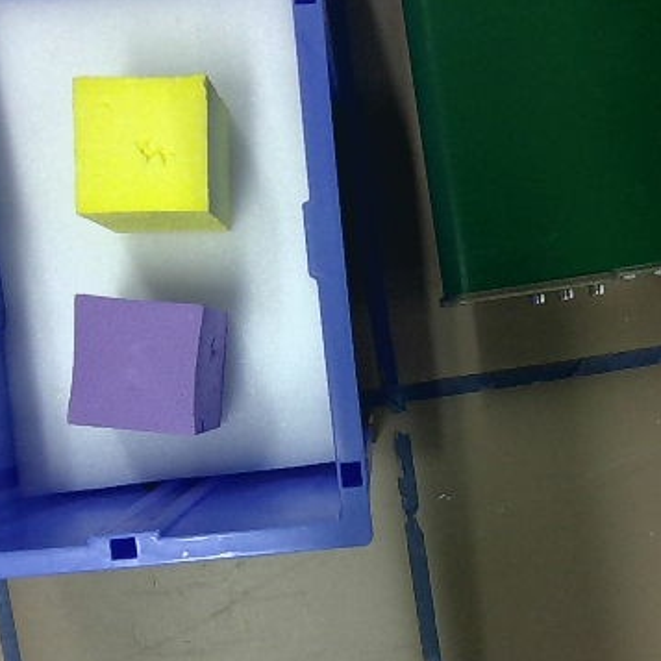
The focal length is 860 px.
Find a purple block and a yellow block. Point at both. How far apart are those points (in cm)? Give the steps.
Purple block: at (145, 361), depth ~ 39.3 cm
Yellow block: at (149, 150), depth ~ 38.3 cm
Difference across the image ~ 9.4 cm
Depth difference = 39.3 - 38.3 = 1.0 cm
Distance = sqrt(difference across the image**2 + depth difference**2) = sqrt(9.4**2 + 1.0**2) = 9.5 cm
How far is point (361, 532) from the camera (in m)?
0.350
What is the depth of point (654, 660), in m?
0.492
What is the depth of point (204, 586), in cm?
49.4
